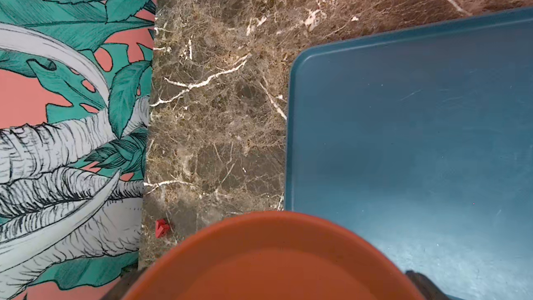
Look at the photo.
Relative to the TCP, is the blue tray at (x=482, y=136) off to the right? Yes
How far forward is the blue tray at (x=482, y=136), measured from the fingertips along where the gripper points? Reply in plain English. Projected onto the approach axis, the distance from the fingertips to the blue tray at (x=482, y=136) comes to 177 millimeters.
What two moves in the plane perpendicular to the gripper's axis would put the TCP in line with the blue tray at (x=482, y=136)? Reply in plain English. The sideways and vertical offset from the gripper's axis to the blue tray at (x=482, y=136) is 202 millimeters to the right and 42 millimeters down.
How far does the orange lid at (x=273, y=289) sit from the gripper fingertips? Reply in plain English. The Euclidean distance from the gripper fingertips to the orange lid at (x=273, y=289) is 8 millimeters.
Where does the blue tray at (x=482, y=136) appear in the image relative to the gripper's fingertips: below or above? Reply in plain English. In the image, the blue tray at (x=482, y=136) is above the gripper's fingertips.
